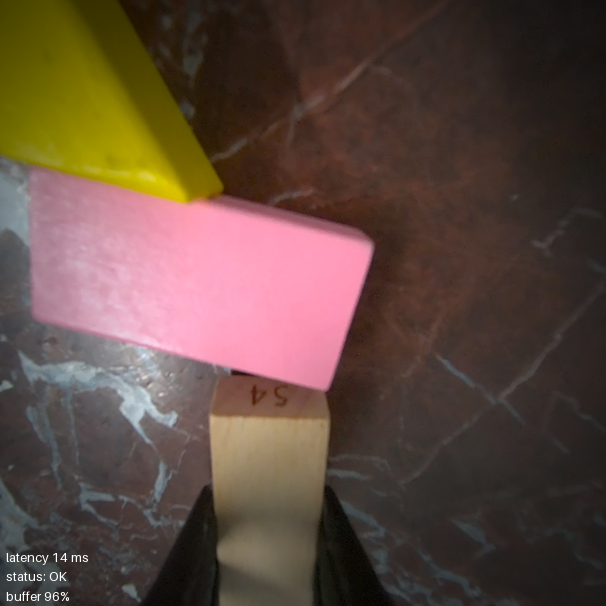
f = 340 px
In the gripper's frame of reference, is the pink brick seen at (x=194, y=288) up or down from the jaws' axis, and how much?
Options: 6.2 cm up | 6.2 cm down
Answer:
6.2 cm up
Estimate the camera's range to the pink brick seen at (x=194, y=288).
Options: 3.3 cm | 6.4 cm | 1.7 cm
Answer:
6.4 cm
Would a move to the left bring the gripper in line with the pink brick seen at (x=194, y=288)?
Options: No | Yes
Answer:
Yes
